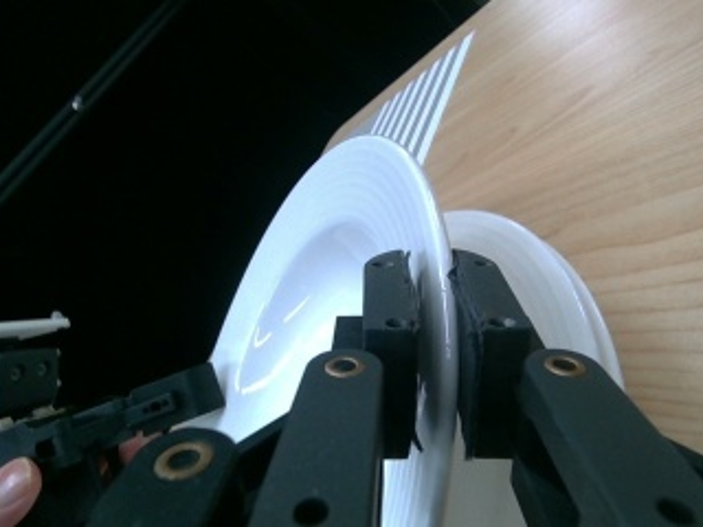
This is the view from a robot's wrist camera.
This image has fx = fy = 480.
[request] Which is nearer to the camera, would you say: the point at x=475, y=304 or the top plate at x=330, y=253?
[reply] The point at x=475, y=304.
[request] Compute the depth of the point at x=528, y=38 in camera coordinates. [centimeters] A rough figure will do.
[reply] 34cm.
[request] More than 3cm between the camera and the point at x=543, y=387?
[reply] Yes.
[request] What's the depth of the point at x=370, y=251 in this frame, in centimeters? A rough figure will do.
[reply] 18cm.
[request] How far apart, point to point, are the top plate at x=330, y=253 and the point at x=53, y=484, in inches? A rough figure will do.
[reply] 6in.
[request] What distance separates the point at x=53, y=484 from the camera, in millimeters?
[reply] 220mm.
